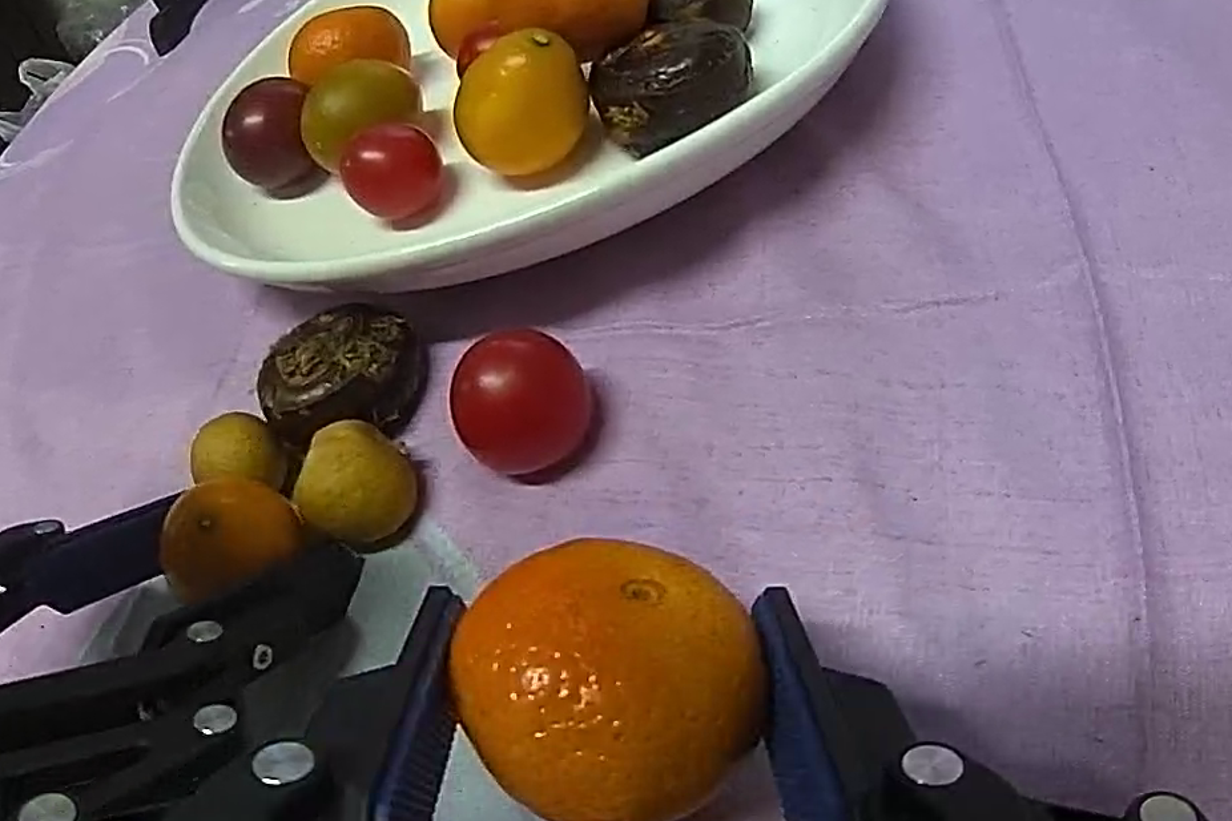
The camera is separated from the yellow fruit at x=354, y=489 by 16.6 centimetres.
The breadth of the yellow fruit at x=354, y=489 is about 2.7 centimetres.
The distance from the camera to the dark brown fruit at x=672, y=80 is 19.5 centimetres.
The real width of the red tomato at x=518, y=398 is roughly 2.9 centimetres.
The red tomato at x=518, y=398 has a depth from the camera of 16.1 centimetres.
